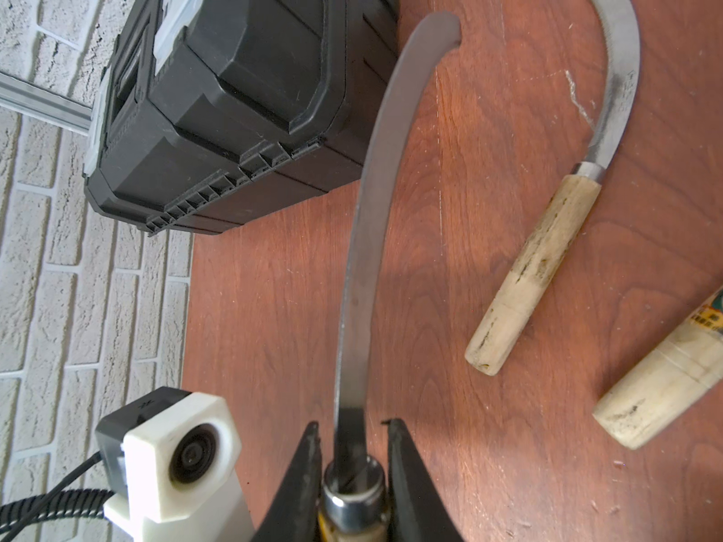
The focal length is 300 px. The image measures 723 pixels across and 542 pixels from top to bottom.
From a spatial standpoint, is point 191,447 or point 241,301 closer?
point 191,447

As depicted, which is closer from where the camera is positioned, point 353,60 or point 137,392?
point 353,60

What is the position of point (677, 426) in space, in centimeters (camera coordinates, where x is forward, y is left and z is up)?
(15.9, -16.1, -7.4)

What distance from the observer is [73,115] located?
1.685 ft

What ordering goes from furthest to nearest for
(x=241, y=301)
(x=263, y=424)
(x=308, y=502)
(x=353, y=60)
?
1. (x=241, y=301)
2. (x=263, y=424)
3. (x=353, y=60)
4. (x=308, y=502)

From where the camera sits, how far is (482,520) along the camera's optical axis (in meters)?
0.211

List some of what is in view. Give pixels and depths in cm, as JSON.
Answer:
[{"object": "plain sickle", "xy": [535, 267], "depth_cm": 19.2}]

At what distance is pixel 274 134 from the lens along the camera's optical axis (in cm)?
21.3

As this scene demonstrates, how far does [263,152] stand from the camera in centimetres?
23.6

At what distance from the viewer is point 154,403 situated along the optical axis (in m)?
0.136

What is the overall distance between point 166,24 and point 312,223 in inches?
8.01

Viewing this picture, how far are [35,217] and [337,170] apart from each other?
55.2 centimetres

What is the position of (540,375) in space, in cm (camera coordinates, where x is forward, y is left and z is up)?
(19.9, -11.5, -6.3)

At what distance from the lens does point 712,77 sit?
0.163 metres

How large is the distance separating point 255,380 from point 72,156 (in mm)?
513

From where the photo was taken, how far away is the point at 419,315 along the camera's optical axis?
25.9 centimetres

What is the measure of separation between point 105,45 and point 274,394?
50.6 cm

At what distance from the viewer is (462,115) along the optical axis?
9.92 inches
